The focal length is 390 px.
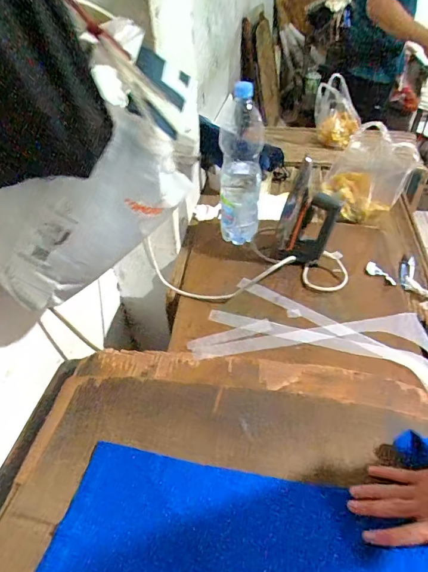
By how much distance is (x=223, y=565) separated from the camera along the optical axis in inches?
19.86

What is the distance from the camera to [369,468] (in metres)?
0.548

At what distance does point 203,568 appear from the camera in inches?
19.89

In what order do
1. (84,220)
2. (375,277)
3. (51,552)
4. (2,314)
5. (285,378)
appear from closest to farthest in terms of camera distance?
(84,220), (51,552), (2,314), (285,378), (375,277)

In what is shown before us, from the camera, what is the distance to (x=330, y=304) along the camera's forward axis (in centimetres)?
78.4

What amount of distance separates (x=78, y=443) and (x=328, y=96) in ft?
3.816

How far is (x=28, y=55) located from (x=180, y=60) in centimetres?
80.2

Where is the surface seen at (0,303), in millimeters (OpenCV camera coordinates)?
(-321, 26, 587)

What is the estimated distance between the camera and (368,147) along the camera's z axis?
992 millimetres

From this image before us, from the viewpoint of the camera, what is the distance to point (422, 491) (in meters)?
0.499

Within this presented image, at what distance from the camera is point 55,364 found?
2.467 feet

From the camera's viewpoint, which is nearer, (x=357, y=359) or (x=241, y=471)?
(x=241, y=471)

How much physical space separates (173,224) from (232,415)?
1.463 ft

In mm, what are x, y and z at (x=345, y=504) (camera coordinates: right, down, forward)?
(172, 286, 511)

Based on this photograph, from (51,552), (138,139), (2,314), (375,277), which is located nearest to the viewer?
(138,139)

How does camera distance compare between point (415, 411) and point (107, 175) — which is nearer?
point (107, 175)

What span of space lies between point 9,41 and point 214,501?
1.840ft

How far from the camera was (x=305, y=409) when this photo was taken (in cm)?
61.6

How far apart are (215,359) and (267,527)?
10.53 inches

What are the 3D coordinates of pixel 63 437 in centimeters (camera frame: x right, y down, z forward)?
(-23.1, 23.2, 59.7)

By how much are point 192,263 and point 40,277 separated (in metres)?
0.440

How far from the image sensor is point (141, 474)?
22.17 inches

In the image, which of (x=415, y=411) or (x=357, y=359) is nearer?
(x=415, y=411)
